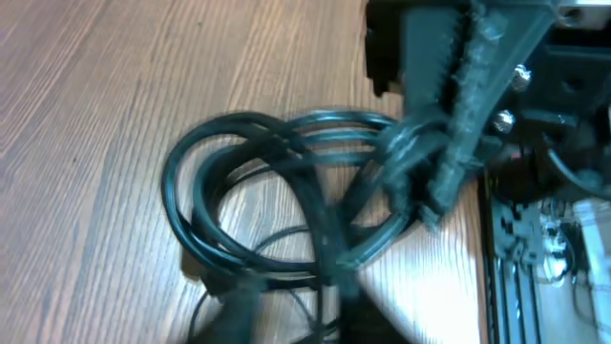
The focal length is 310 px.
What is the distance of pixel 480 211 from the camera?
0.43 meters

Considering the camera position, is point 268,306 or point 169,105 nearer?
point 268,306

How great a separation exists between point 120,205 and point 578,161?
0.47 m

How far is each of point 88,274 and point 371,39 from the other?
354 mm

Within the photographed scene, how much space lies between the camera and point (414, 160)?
97mm

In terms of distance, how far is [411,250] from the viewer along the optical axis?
0.39 m

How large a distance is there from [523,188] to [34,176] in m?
0.56

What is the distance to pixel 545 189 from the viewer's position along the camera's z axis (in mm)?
339

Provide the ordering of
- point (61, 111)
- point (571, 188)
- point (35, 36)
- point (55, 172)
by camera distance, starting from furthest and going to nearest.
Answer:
point (35, 36) → point (61, 111) → point (55, 172) → point (571, 188)

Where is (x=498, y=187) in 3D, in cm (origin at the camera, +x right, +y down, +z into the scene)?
(25.1, 2.0, 40.2)

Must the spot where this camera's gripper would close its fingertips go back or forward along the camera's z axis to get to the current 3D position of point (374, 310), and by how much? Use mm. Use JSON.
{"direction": "back", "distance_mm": 28}

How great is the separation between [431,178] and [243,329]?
0.224 feet

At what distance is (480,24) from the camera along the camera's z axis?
0.10 meters

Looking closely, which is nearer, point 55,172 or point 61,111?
point 55,172

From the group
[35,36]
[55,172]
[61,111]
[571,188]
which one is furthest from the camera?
[35,36]

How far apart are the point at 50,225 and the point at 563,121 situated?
440 millimetres

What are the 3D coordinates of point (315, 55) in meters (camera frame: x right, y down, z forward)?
(0.014, -0.176, 0.470)

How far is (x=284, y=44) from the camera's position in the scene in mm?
468

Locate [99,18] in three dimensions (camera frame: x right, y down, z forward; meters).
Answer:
(-0.288, -0.214, 0.428)

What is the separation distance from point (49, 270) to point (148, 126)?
0.19 m

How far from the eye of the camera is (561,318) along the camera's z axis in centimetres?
127.1

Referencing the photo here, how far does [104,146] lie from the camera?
369mm

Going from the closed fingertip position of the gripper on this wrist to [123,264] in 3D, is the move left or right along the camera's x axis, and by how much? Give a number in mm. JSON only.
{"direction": "left", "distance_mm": 194}

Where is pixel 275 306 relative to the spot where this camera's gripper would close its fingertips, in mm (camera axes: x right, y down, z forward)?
(-33, 113, 245)

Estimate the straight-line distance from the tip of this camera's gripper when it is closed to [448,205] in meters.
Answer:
0.05

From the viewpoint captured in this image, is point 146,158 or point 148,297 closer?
point 148,297

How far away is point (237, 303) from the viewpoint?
2.74 inches
